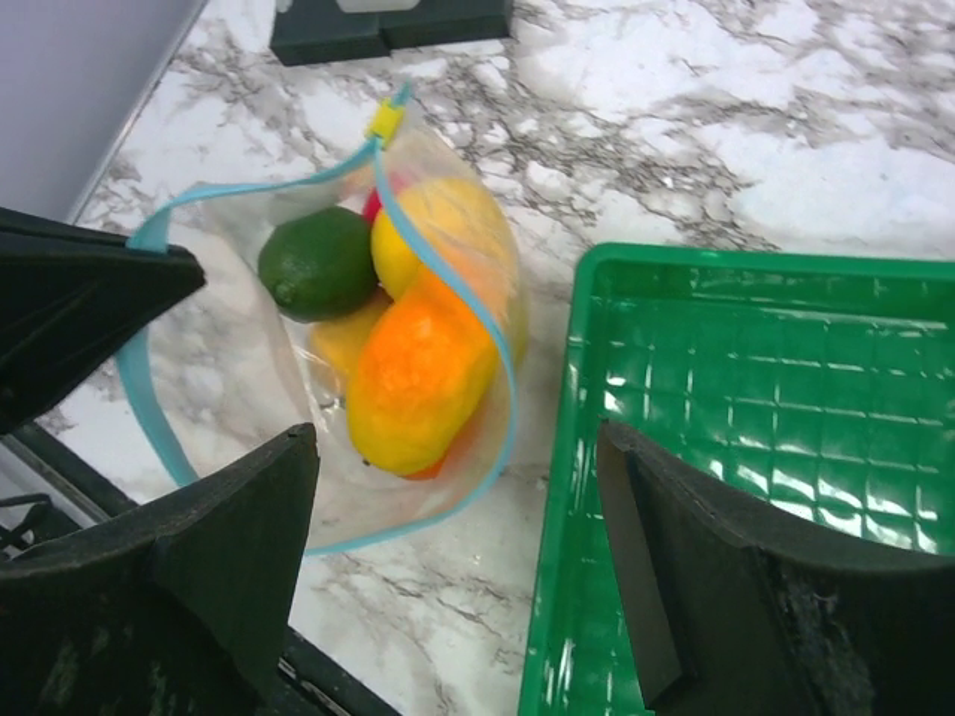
* **sideways offset of the bag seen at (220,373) from fingertips:** 0.201 m to the left
* **approach-axis distance from fingertips to the bag:** 0.211 m
